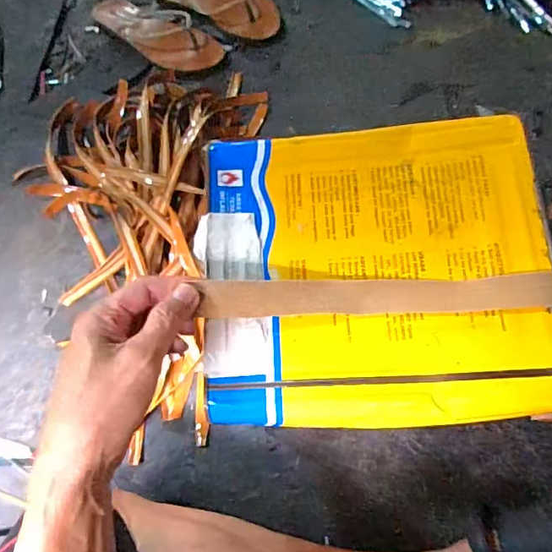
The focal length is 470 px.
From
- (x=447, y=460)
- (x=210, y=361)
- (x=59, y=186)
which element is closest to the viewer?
(x=210, y=361)

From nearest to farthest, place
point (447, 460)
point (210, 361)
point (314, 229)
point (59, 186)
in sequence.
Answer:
point (210, 361), point (314, 229), point (447, 460), point (59, 186)

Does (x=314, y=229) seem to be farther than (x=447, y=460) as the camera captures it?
No

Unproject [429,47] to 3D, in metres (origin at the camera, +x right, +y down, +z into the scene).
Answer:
(0.242, -0.359, 0.739)

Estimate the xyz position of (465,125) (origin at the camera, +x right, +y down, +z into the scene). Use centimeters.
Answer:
(15.5, -12.3, 38.6)

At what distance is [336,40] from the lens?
0.758 metres

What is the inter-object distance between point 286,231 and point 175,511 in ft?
0.973

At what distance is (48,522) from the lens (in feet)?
0.836

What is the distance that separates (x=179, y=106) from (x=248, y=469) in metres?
0.519

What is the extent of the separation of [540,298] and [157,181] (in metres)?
0.465

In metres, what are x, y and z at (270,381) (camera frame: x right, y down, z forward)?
(-0.004, 0.076, 0.341)

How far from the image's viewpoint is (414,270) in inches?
14.22

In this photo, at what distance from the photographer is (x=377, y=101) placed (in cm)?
71.6

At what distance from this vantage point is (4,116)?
741 mm

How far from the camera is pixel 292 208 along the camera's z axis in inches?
15.08

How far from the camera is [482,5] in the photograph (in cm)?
73.7

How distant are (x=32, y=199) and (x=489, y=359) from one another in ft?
2.016

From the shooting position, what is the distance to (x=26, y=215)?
64.7 centimetres

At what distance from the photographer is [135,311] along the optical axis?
0.318 m

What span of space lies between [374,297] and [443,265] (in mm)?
57

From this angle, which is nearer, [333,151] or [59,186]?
[333,151]

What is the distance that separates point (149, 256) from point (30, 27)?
0.537m

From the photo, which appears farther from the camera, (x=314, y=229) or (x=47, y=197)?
(x=47, y=197)
